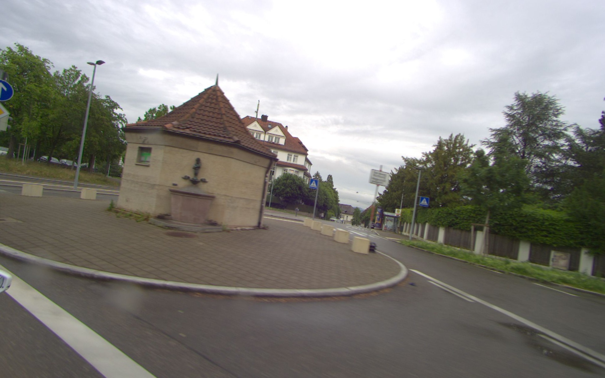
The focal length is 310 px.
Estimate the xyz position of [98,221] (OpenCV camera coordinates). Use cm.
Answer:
(-530, 59, 800)

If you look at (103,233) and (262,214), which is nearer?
(103,233)

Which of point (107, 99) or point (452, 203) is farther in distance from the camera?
point (107, 99)

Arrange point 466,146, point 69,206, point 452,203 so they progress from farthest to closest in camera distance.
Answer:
point 466,146 → point 452,203 → point 69,206

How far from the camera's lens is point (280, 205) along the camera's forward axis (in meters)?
57.2

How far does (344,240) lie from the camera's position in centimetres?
1214

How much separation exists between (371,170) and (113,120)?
110ft

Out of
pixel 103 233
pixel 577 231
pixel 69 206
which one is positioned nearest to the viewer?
pixel 103 233

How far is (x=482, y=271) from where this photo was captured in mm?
12188

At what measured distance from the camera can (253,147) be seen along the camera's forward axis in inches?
400

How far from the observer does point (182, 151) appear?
30.5ft

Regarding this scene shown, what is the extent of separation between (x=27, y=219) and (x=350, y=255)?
26.5 feet

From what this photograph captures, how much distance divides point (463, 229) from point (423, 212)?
546 cm

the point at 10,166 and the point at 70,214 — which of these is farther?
the point at 10,166

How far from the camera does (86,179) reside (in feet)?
95.9

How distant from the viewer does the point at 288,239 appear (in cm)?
979

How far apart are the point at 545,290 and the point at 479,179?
763 cm

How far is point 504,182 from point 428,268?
876 centimetres

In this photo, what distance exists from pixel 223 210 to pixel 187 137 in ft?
7.69

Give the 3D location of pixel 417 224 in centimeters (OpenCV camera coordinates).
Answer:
(1139, 262, 3104)

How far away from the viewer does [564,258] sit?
1727cm

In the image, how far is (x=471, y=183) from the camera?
55.9 feet

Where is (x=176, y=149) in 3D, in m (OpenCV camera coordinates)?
(-3.78, -1.37, 9.23)
